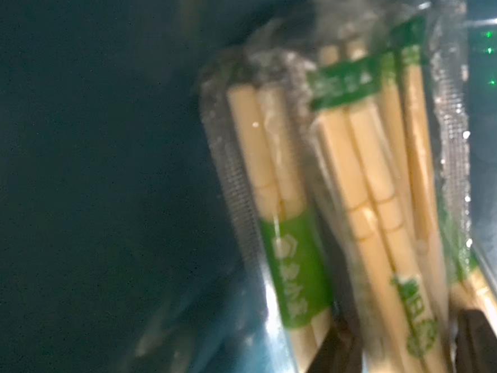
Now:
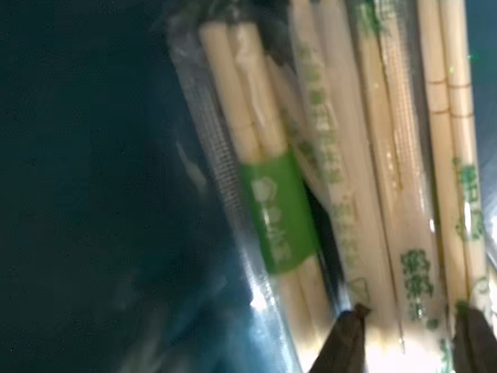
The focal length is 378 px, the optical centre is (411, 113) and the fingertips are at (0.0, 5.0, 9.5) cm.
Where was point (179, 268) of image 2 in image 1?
[203, 303]
